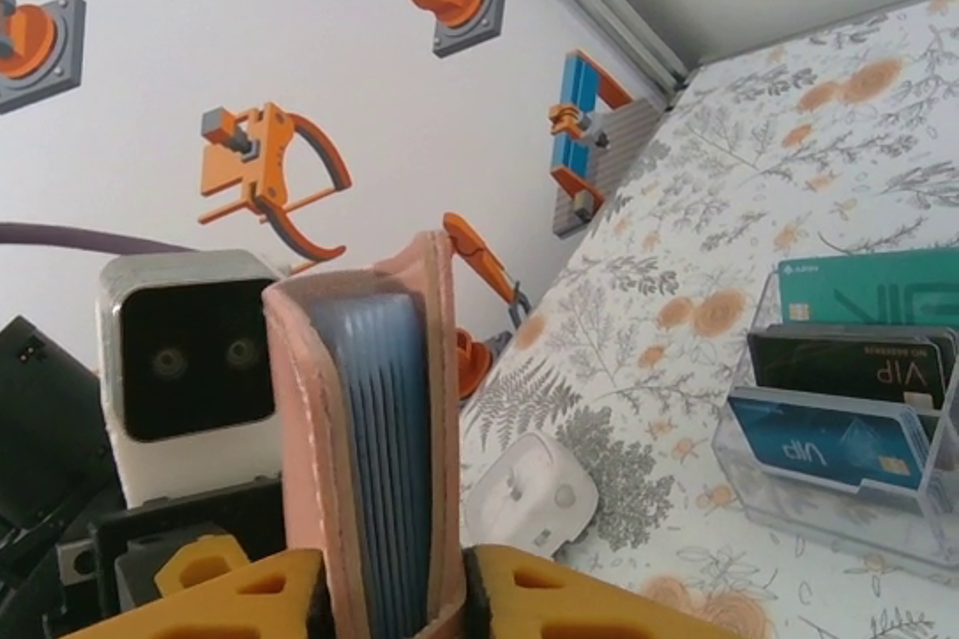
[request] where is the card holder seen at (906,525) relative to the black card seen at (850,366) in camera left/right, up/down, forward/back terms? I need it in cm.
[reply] Right 2.1 cm, then down 7.0 cm, then back 0.6 cm.
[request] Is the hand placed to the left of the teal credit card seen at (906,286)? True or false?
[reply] True.
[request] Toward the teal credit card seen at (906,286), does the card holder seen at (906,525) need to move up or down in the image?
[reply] Up.
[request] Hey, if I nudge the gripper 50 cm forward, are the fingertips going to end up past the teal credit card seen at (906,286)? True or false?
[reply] True.
